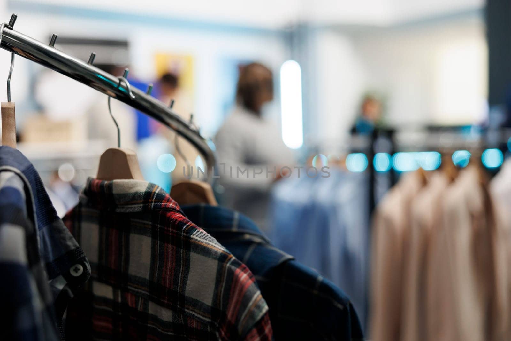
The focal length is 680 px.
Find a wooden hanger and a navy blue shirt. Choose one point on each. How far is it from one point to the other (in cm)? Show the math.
Wooden hanger: pixel (119, 155), depth ≈ 89.0 cm
Navy blue shirt: pixel (282, 280), depth ≈ 91.2 cm
Difference across the image ≈ 27.1 cm
Depth difference = 91.2 - 89.0 = 2.2 cm
Distance = √(difference across the image² + depth difference²) = √(27.1² + 2.2²) = 27.2 cm
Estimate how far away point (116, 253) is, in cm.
89.4
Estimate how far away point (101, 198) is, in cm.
87.3
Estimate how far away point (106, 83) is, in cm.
86.1
